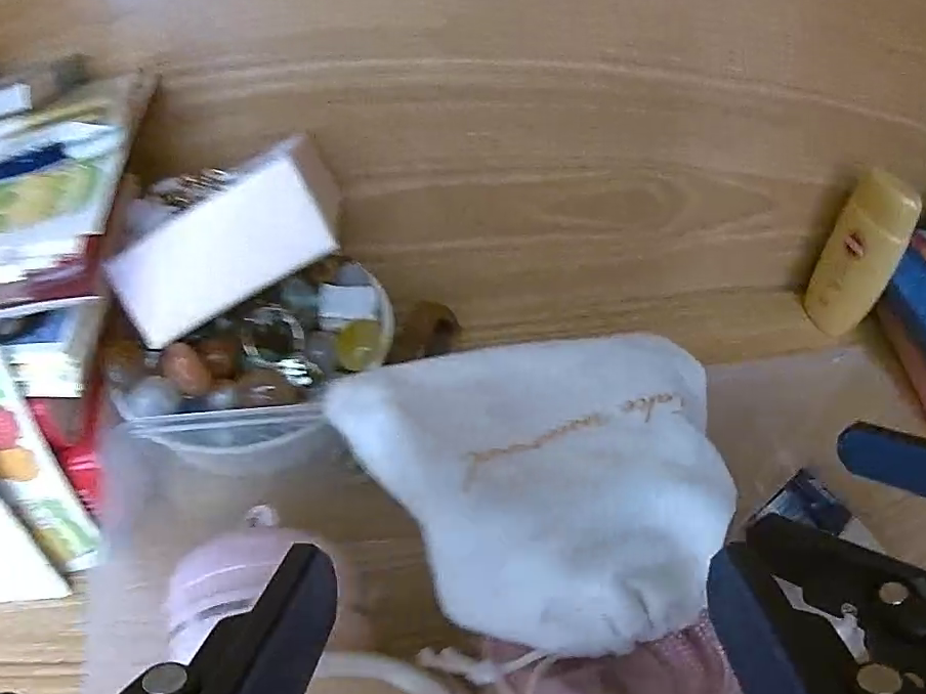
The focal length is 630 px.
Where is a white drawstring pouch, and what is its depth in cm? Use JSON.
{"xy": [561, 479], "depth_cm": 14.0}
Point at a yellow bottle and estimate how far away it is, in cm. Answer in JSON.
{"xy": [874, 229], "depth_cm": 29.5}
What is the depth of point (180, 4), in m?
0.165
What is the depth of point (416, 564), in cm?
21.9
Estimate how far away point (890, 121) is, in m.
0.292
